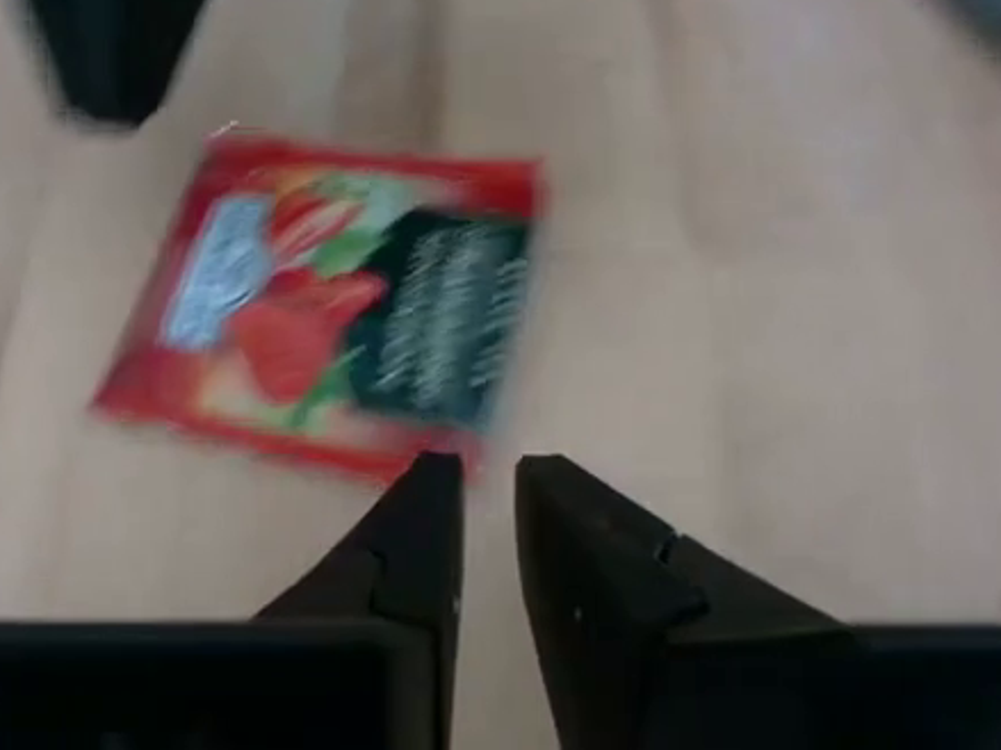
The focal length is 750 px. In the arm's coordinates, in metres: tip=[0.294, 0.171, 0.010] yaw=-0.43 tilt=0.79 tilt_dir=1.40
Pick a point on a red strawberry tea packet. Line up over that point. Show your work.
Red strawberry tea packet: pixel (318, 336)
Going straight down, the gripper lands at: (506, 494)
Gap right in the image: about -0.035 m
Gap up in the image: about 0.031 m
Image right, in the arm's axes = (cos(yaw), sin(yaw)) = (cos(-0.43), sin(-0.43)) = (0.909, -0.417)
Image up, in the arm's axes = (-sin(yaw), cos(yaw)) = (0.417, 0.909)
Move = gap right * image right + gap up * image up = -0.035 * (0.909, -0.417) + 0.031 * (0.417, 0.909) = (-0.019, 0.043) m
Target = tip + move = (0.294, 0.171) + (-0.019, 0.043) = (0.275, 0.214) m
Length of the move = sqrt((-0.019)^2 + 0.043^2) = 0.047 m
Lined up before moving (within 0.02 m)? 0.047 >= 0.02, so no
